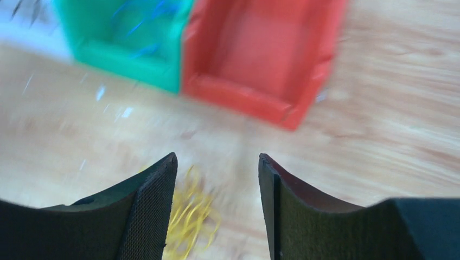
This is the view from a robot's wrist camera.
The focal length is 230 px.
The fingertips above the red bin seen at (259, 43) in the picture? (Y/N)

N.

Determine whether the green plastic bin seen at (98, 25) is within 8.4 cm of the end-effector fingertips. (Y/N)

N

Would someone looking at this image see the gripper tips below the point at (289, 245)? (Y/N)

N.

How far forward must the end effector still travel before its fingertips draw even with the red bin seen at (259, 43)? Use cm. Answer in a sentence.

Moving straight along its axis, the tool tip reaches the level of the red bin seen at (259, 43) after 16.6 cm.

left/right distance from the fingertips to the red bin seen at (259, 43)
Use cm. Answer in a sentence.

I need to move sideways to line up with the red bin seen at (259, 43), and the move is 4.2 cm right.

